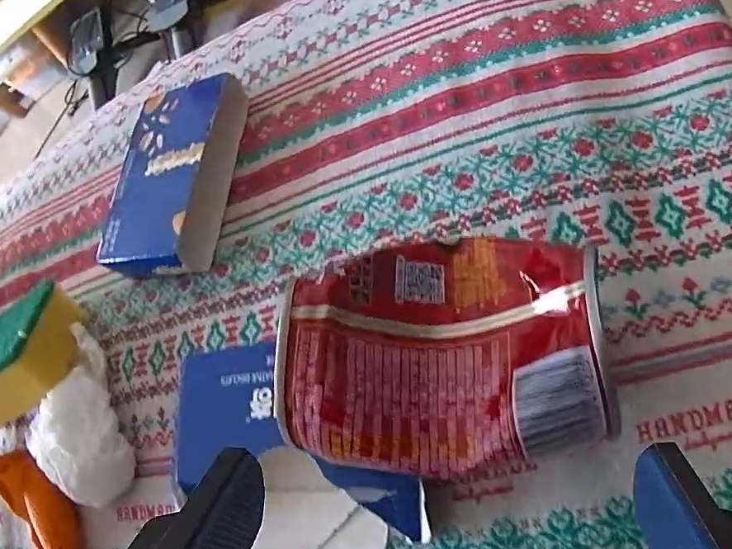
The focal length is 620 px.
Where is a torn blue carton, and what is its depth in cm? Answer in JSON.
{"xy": [236, 415], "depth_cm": 19.4}
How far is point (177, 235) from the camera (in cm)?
23.4
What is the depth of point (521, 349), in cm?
14.5
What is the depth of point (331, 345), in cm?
14.5
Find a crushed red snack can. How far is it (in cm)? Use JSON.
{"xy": [451, 357], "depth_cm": 15.5}
